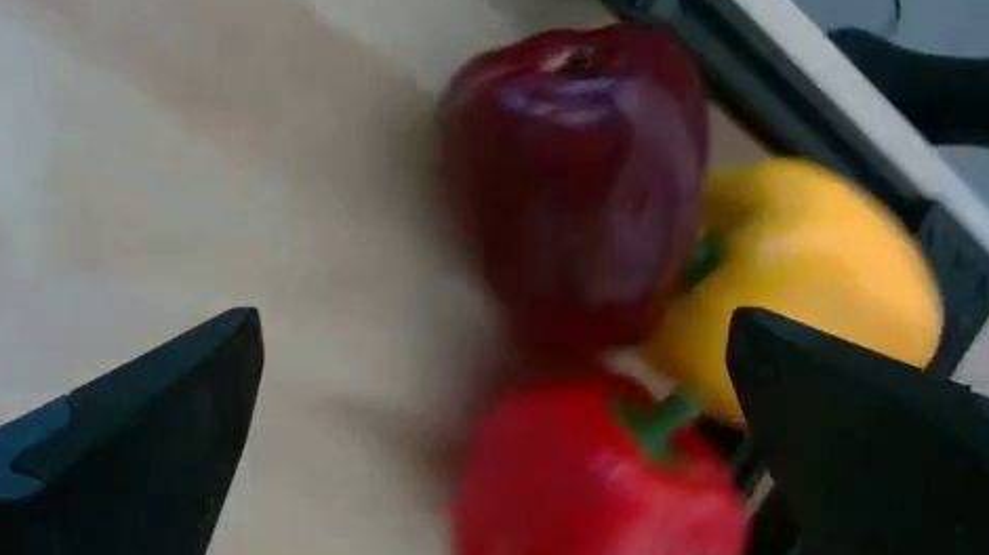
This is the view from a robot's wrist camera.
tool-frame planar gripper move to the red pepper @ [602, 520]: 2.8 cm right, then 7.2 cm down.
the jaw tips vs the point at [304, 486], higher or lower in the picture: Higher.
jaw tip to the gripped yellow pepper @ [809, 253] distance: 10.6 cm.
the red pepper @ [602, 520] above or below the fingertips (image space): Below.
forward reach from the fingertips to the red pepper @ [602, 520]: 4.0 cm.
